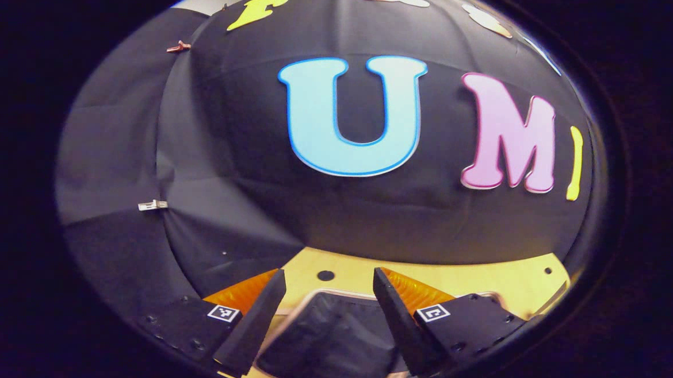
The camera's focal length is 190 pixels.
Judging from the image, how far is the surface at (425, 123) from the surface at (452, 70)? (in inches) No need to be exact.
About 7 in
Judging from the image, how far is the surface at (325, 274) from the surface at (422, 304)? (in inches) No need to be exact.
About 20 in
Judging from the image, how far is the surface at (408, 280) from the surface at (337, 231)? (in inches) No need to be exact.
About 17 in
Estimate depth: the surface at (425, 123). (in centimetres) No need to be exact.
About 33 cm
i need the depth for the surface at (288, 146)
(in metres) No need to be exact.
About 0.42 m
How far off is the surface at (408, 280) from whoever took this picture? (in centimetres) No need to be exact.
About 11 cm
